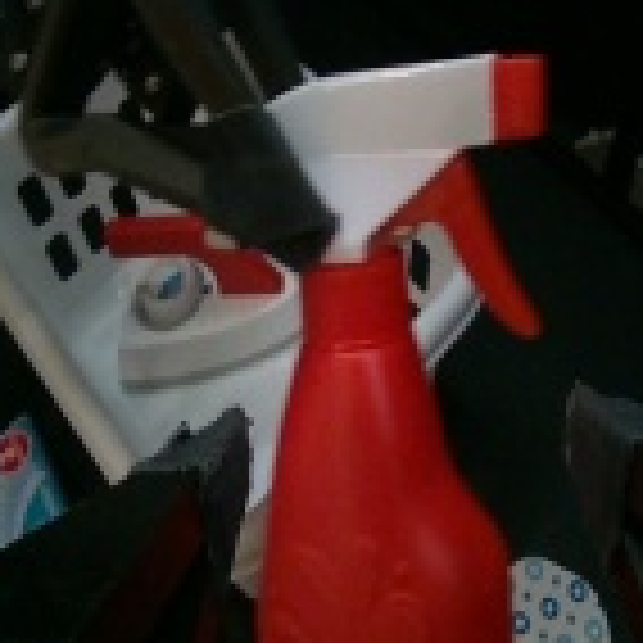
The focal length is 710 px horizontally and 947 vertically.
greater camera distance (point (x=160, y=292), point (x=124, y=532)) ... Point (x=160, y=292)
depth at point (x=278, y=346) ... 19 inches
point (x=464, y=450) range from camera ... 17 inches
shallower of point (x=151, y=491) and point (x=373, y=11) ... Point (x=151, y=491)
point (x=15, y=568) depth from viewpoint ... 4 inches
point (x=373, y=11) / point (x=160, y=292) distance ... 12 inches
